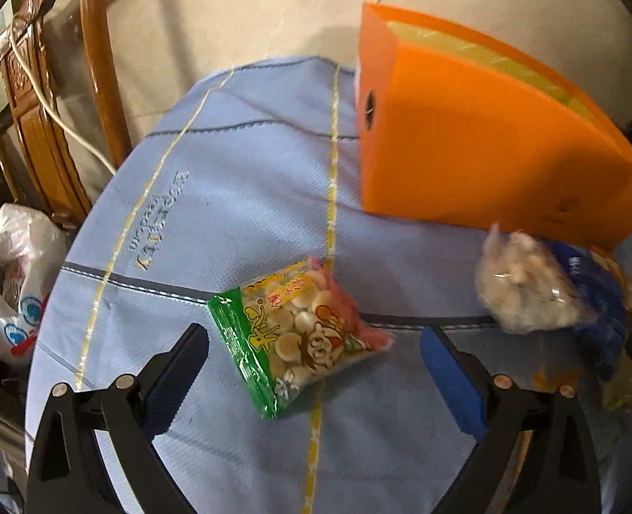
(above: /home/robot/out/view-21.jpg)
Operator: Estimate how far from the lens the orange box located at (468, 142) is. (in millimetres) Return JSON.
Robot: {"estimate_mm": 107}
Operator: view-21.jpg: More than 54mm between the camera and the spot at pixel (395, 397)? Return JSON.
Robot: {"estimate": true}
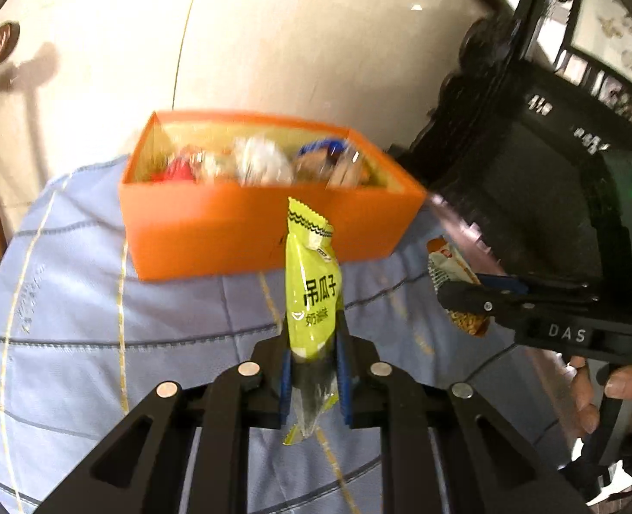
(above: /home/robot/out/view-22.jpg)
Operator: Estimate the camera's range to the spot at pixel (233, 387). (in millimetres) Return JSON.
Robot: {"estimate_mm": 66}
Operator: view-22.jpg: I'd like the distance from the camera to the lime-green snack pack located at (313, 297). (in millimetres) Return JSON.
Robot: {"estimate_mm": 93}
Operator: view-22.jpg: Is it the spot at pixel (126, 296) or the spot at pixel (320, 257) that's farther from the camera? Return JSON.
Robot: {"estimate": "spot at pixel (126, 296)"}
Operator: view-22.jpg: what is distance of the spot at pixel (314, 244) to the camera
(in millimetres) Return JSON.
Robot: {"estimate_mm": 97}
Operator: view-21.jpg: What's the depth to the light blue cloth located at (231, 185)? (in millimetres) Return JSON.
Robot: {"estimate_mm": 186}
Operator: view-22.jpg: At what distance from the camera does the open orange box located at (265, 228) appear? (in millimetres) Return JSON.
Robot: {"estimate_mm": 241}
